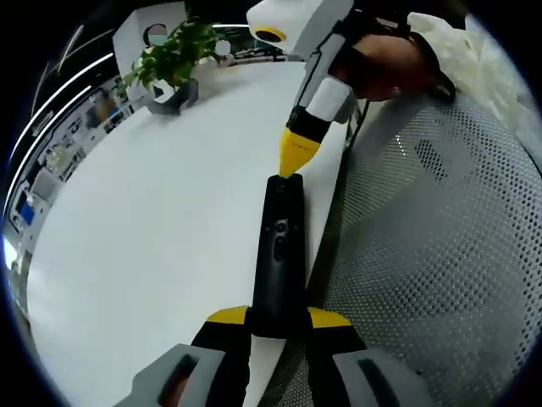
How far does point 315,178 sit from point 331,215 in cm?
4.8

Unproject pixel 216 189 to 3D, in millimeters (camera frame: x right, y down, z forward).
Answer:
(-73, -32, 193)

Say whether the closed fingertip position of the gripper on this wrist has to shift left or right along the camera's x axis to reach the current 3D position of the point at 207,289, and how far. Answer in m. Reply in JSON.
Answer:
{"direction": "left", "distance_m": 0.058}

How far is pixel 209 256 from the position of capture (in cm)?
14.7

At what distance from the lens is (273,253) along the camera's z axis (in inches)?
4.78

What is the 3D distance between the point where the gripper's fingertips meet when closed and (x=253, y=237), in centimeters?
5.0

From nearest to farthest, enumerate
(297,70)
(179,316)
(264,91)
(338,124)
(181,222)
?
(179,316)
(181,222)
(338,124)
(264,91)
(297,70)

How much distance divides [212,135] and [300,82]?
0.397 meters

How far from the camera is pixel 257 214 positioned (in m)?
0.170

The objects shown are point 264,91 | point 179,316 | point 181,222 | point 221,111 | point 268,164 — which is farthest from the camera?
point 264,91

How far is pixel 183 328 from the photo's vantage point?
0.361 feet

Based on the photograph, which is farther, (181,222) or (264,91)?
(264,91)

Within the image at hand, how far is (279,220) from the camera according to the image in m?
0.134

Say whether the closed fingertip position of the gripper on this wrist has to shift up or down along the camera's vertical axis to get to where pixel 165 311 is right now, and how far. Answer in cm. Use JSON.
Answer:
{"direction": "down", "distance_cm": 3.2}

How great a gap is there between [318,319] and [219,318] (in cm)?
5.4

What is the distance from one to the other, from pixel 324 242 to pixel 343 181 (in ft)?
0.268

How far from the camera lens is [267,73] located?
611 mm

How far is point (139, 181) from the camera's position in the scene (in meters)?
0.223

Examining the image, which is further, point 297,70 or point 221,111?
point 297,70

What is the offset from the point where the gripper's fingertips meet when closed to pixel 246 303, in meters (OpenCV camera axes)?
(-0.024, 0.014, 0.000)

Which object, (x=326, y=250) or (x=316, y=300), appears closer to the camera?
(x=316, y=300)

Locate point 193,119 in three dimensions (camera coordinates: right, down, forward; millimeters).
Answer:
(-202, -226, 334)

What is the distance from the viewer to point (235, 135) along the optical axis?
0.262 meters

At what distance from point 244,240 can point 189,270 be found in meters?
0.058

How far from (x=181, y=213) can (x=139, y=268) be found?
0.080 m

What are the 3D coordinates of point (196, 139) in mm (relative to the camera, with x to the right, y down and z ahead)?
(-148, -139, 271)

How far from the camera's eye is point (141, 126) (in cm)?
40.8
